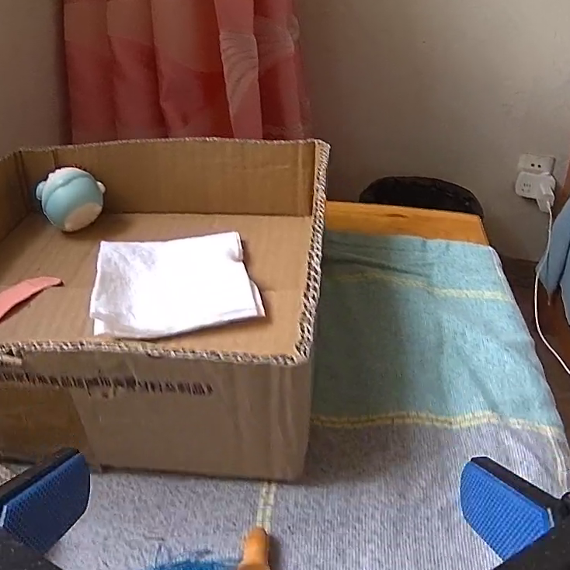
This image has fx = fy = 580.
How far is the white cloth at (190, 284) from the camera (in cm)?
33.7
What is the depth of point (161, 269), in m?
0.365
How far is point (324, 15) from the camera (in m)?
1.062
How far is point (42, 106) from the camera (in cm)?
76.3
